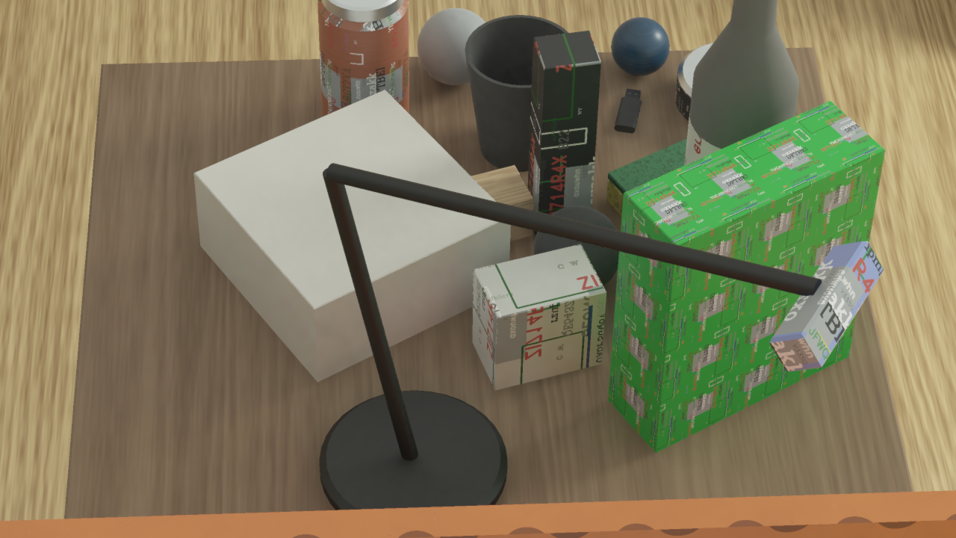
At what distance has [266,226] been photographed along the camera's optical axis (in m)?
1.833

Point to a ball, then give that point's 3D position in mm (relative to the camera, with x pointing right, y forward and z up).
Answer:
(640,46), at (133, 2042, 182)

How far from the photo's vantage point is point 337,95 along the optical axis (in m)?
1.978

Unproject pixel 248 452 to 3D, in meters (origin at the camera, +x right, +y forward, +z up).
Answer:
(-0.164, 1.782, -0.131)

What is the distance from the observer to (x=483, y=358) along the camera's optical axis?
1838 millimetres

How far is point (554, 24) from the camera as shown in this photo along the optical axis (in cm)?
196.6

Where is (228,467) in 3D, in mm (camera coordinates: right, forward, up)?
(-177, 1772, -141)

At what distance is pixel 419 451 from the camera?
176.1 centimetres

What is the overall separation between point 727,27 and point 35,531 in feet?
2.241

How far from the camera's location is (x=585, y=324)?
180.9cm

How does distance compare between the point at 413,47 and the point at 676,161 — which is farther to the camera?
the point at 413,47

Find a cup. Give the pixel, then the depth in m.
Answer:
(494,90), 1.923 m

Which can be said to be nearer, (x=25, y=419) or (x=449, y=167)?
(x=449, y=167)

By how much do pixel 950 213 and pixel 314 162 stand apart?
51.98 inches

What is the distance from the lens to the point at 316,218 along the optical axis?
1.839 m

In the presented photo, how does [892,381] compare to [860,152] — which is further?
[892,381]

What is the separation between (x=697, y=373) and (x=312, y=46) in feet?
5.065

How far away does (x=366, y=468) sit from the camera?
1.750m

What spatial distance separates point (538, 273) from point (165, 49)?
1492 mm
